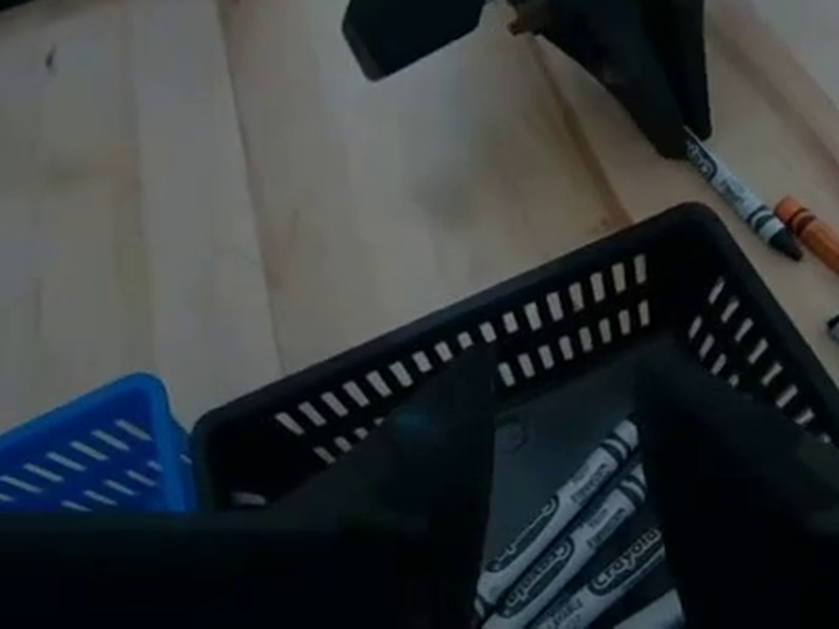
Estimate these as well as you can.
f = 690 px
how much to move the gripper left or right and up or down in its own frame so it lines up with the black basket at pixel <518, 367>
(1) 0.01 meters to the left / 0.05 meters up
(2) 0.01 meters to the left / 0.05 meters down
2
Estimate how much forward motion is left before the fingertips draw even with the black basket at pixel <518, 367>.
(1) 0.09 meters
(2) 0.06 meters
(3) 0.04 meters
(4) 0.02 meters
1
